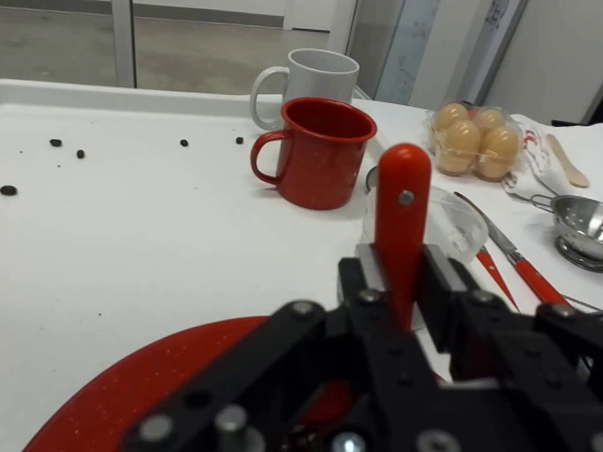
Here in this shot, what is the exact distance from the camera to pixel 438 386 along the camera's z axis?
3.47 inches

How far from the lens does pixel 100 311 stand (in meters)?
0.307

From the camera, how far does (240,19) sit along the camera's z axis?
3.114m

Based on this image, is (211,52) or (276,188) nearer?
(276,188)

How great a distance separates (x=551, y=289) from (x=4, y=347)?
39.9cm

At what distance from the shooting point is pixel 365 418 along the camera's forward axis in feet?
0.289

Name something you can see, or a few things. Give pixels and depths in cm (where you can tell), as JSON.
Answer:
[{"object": "red-handled spoon", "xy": [404, 201], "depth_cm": 15.2}, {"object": "white tray", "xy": [128, 251], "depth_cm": 35.6}, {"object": "white mug", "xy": [321, 78], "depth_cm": 47.9}, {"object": "small steel colander", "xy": [602, 222], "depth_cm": 43.8}, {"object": "wooden utensil", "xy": [565, 159]}, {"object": "red mug", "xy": [324, 163], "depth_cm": 40.4}]

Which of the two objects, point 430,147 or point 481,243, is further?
point 430,147

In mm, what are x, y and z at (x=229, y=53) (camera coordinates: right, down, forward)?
(-416, -1002, 2686)

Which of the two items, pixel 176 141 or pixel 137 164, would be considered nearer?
pixel 137 164

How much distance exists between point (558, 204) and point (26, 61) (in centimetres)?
242.1

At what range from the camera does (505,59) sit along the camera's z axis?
1.251m

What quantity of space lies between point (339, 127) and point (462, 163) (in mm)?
160

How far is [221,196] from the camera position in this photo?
1.411 feet

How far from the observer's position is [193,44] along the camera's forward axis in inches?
107.53

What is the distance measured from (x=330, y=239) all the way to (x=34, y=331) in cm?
22.8

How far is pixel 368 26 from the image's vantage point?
1894mm

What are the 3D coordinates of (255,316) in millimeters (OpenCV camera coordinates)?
(-32, 63, 323)
